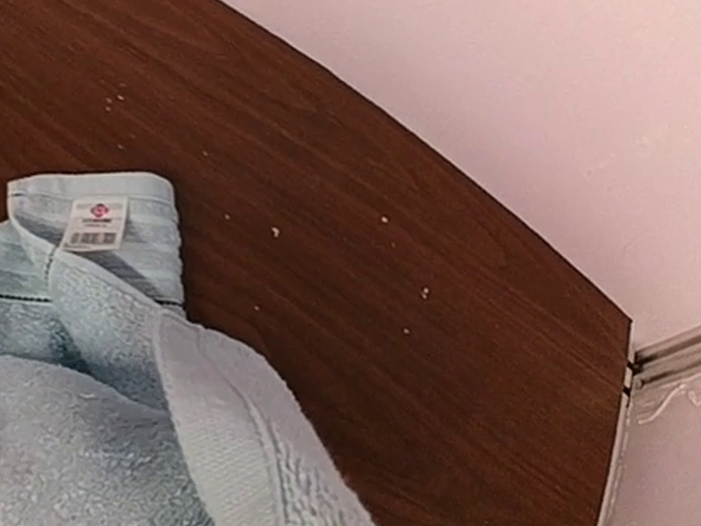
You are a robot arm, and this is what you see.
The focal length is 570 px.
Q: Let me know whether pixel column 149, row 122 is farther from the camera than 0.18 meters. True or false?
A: True
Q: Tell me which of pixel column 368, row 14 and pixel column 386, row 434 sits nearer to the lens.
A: Of pixel column 386, row 434 and pixel column 368, row 14, the one nearer the lens is pixel column 386, row 434.
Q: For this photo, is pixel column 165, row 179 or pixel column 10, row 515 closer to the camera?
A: Of pixel column 10, row 515 and pixel column 165, row 179, the one nearer the lens is pixel column 10, row 515.
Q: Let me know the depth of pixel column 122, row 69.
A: The distance from the camera to pixel column 122, row 69 is 0.354 meters.
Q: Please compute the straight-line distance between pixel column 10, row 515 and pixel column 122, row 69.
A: The 3D distance between pixel column 10, row 515 and pixel column 122, row 69 comes to 0.301 meters.
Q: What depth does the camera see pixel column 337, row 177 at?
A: From the viewpoint of this photo, pixel column 337, row 177 is 0.401 meters away.
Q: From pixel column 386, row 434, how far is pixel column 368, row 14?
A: Taking depth into account, pixel column 386, row 434 and pixel column 368, row 14 are 0.295 meters apart.
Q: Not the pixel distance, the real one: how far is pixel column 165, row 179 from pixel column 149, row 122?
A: distance from pixel column 165, row 179 to pixel column 149, row 122 is roughly 0.045 meters
